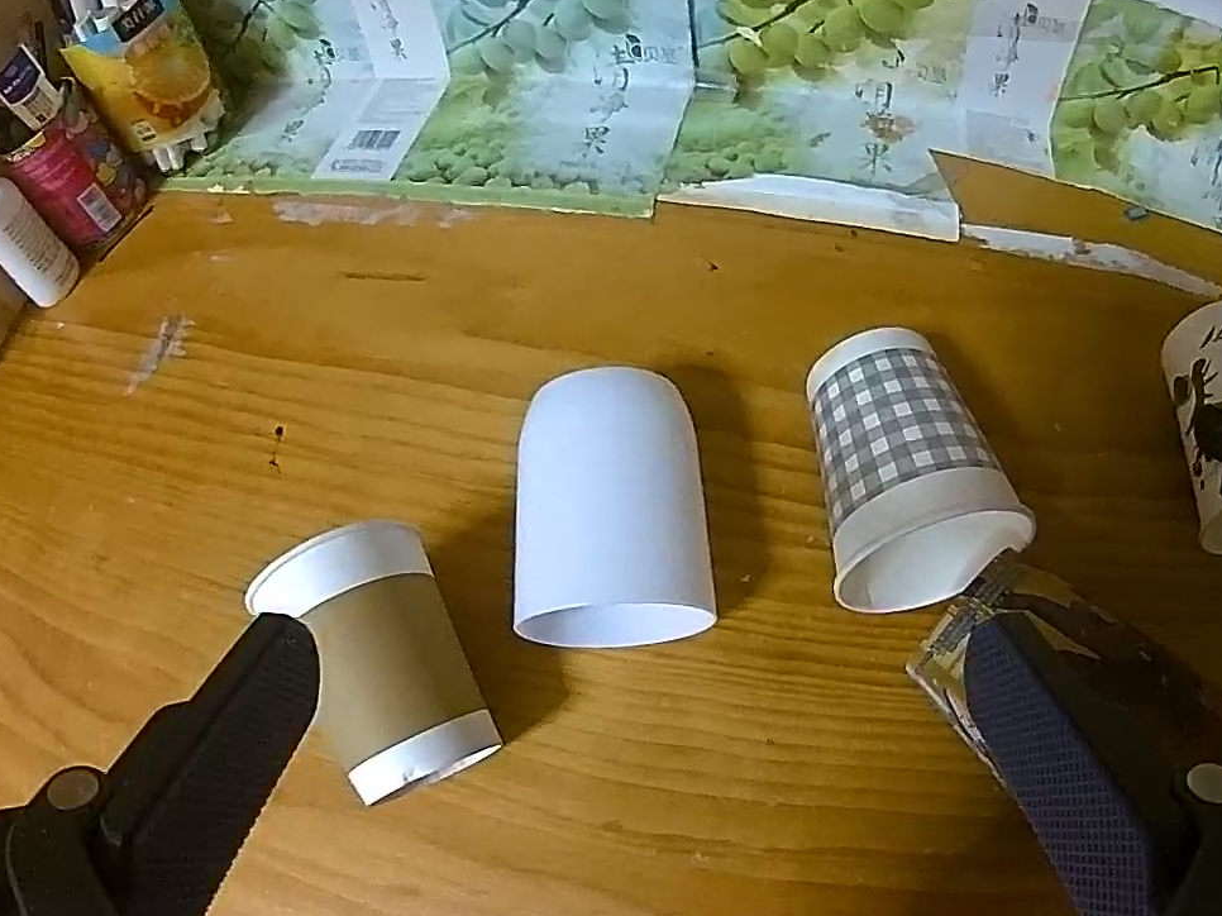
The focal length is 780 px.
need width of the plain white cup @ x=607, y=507 approx. 6 centimetres
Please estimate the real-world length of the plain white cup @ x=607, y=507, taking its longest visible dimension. approx. 10 centimetres
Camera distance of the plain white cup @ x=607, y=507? approx. 24 centimetres
